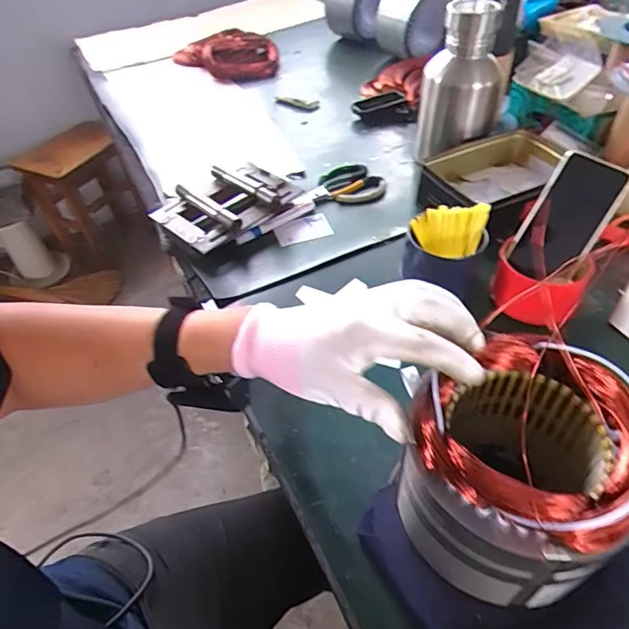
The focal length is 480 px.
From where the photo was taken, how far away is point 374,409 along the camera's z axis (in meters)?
0.327

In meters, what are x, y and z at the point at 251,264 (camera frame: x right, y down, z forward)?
(-0.092, -0.072, 0.704)

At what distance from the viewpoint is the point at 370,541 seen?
1.367 feet

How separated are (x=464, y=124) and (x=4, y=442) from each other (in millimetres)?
1469

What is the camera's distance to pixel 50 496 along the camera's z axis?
4.242ft

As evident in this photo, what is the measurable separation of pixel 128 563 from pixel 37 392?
253 mm

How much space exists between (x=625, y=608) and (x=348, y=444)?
0.252 m

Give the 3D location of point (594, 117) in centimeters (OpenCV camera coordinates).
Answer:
(48.0, -33.8, 82.9)

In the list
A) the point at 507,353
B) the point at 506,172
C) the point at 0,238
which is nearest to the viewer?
the point at 507,353

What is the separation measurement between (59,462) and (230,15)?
143.5 centimetres

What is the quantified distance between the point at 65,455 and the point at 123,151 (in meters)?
0.904

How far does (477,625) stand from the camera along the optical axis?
0.365 metres

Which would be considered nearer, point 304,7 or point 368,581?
point 368,581

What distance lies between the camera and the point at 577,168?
58.5 cm

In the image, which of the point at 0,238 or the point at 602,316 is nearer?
the point at 602,316

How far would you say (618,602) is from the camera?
1.191 feet

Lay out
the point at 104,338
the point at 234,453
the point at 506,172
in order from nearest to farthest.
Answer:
the point at 104,338, the point at 506,172, the point at 234,453

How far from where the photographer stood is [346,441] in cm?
49.2

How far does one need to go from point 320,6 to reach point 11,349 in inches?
56.85

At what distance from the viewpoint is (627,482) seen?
28.3 cm

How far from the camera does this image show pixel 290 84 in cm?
118.4

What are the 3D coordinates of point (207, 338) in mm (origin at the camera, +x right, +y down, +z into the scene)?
(-82, 18, 371)

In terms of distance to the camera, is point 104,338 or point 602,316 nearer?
point 104,338
